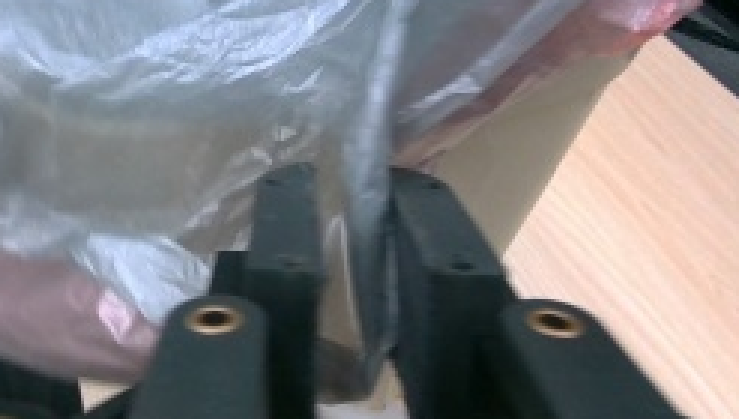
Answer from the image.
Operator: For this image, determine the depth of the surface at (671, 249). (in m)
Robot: about 0.505 m
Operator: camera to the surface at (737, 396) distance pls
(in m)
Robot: about 0.438 m
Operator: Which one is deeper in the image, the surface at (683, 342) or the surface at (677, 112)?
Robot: the surface at (677, 112)
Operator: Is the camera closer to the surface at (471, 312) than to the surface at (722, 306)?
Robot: yes
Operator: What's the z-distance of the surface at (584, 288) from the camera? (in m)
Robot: about 0.473 m
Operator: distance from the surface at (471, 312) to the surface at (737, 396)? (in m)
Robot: about 0.429 m
